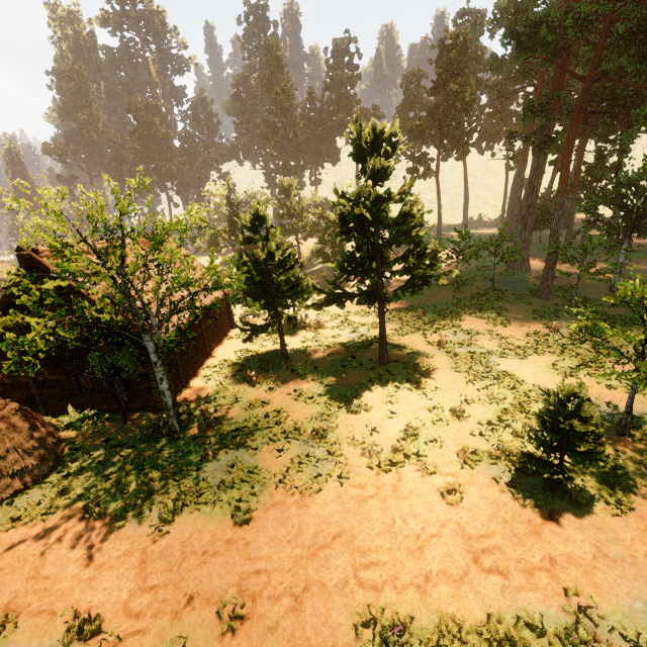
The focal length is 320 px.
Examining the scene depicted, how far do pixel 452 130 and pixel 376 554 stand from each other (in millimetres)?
48798

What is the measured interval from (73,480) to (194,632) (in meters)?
7.91

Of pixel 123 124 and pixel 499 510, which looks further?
pixel 123 124

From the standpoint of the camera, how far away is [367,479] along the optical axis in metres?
11.0

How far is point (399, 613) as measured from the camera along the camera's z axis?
7352 millimetres

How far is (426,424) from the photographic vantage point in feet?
42.4

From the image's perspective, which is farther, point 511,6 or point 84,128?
point 84,128

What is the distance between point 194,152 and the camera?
65.8 meters

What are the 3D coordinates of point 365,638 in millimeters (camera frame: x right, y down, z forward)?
(907, 6806, 6992)

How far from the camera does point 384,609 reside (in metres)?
7.45

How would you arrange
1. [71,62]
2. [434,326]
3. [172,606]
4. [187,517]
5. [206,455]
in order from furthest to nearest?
[71,62] > [434,326] > [206,455] > [187,517] > [172,606]

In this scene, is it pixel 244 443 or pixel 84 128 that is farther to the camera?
pixel 84 128

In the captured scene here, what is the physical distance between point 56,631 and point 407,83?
212ft

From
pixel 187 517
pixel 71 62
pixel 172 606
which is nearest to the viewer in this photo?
pixel 172 606

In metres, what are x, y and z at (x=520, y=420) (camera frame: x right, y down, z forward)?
(7.68, 3.77, 12.63)

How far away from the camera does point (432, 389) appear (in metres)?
15.0

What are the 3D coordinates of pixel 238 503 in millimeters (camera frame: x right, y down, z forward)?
(-2748, 5805, 10406)

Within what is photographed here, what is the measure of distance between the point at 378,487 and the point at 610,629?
5.75m

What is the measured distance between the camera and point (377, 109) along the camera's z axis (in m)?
55.2

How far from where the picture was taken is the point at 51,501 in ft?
36.9

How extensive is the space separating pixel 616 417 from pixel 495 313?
1142cm

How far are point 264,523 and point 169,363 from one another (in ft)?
32.1

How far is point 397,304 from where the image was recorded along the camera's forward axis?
2994 centimetres
